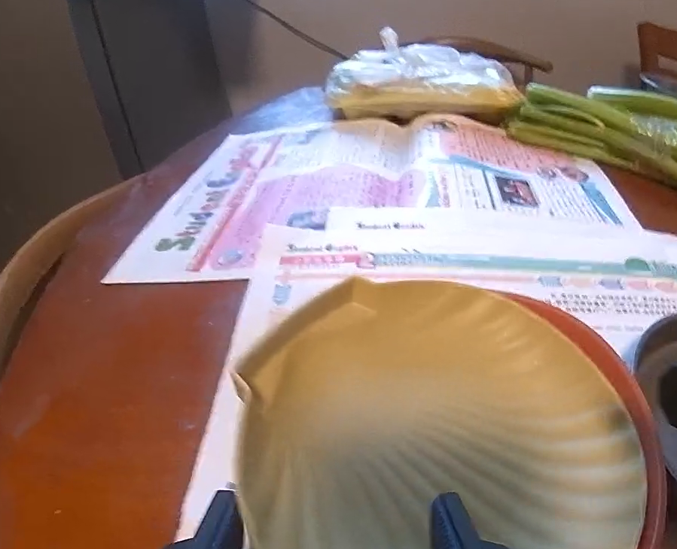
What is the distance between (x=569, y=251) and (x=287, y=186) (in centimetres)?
21.4

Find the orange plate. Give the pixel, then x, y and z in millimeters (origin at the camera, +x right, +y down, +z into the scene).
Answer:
(639, 410), at (115, 45, 144)

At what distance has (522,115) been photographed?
42.5 centimetres

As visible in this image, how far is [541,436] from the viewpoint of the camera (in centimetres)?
14.8

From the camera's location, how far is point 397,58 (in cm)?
49.2

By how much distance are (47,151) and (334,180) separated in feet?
2.166

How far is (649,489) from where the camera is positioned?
0.118m

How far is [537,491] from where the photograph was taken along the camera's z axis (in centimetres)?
13.2

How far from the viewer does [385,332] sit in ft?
0.596

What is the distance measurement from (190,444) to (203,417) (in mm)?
14

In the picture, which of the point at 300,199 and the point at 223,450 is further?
the point at 300,199

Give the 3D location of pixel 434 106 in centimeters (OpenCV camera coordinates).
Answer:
(9.5, -17.7, 45.1)

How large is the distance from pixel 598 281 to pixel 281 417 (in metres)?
0.203

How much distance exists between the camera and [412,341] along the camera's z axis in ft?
0.592

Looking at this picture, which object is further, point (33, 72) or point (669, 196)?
point (33, 72)

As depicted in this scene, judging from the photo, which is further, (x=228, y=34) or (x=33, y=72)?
(x=228, y=34)

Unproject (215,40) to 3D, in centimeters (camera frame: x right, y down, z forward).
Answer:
(-34.3, -69.7, 119.6)

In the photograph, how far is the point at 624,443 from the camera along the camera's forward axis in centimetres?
13.7
